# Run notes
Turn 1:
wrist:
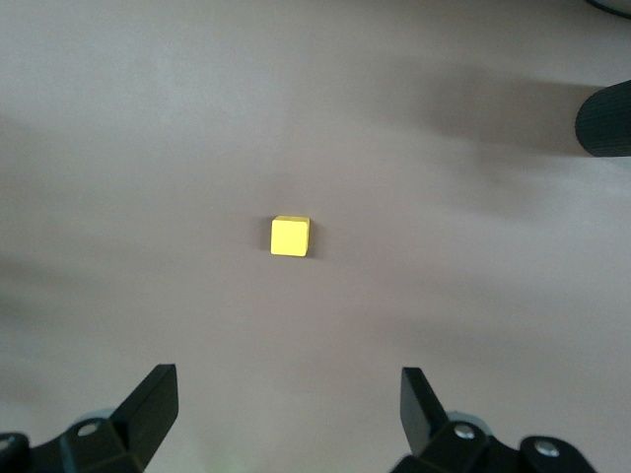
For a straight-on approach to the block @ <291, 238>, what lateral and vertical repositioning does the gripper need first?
left: 2.3 centimeters, up: 1.6 centimeters
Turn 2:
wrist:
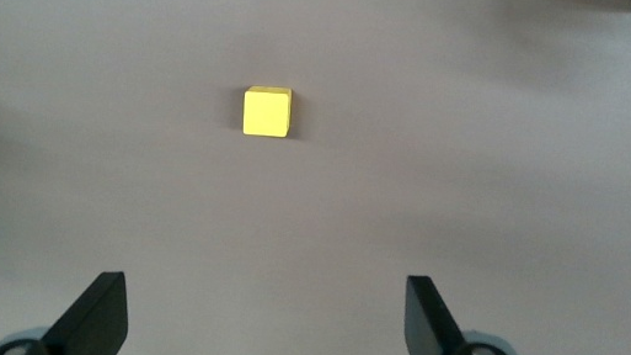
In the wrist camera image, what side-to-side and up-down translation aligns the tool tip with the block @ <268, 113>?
left: 2.3 centimeters, up: 1.6 centimeters
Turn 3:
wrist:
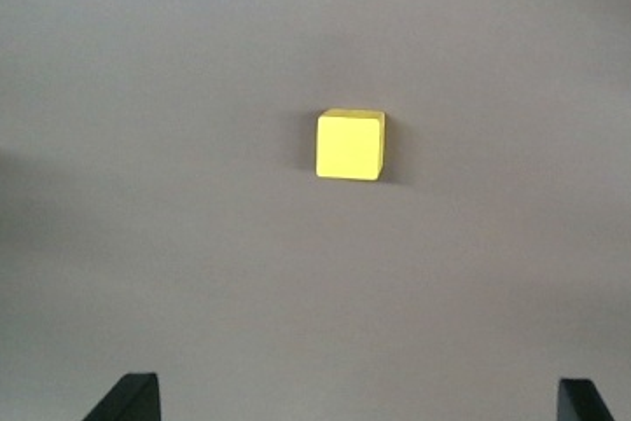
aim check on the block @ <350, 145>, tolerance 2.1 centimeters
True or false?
false
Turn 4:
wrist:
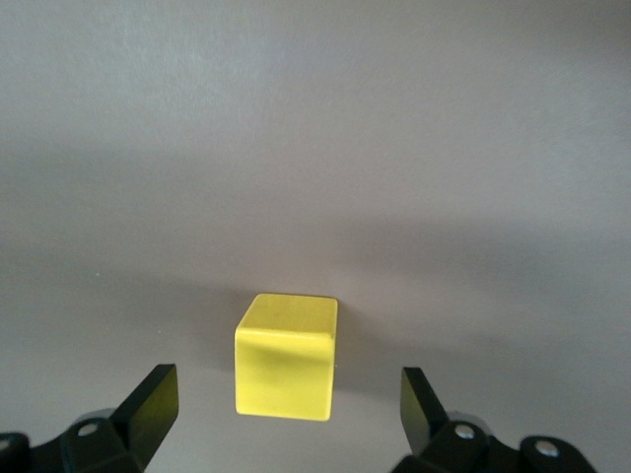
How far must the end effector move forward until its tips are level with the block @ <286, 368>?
2.5 centimeters
